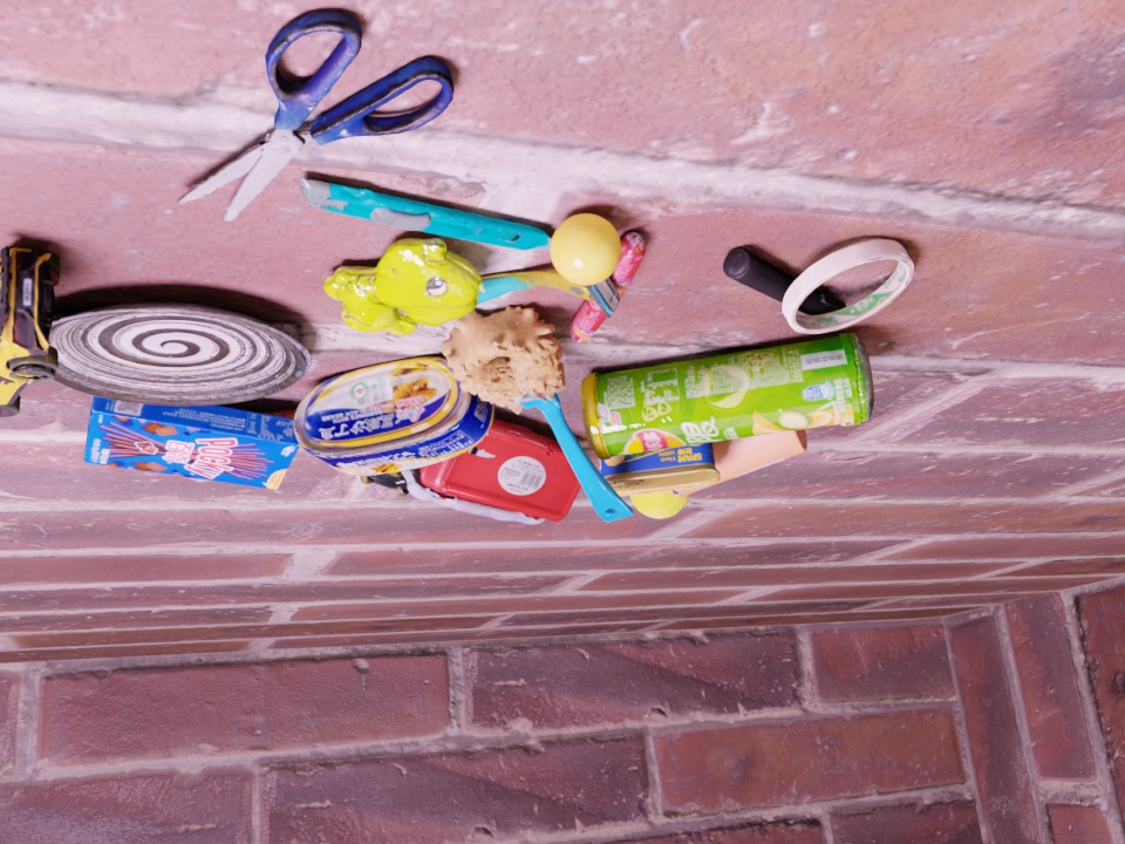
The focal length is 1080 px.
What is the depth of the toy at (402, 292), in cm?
65.0
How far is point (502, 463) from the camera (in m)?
0.952
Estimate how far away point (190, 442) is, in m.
0.846
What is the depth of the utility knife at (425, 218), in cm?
59.2
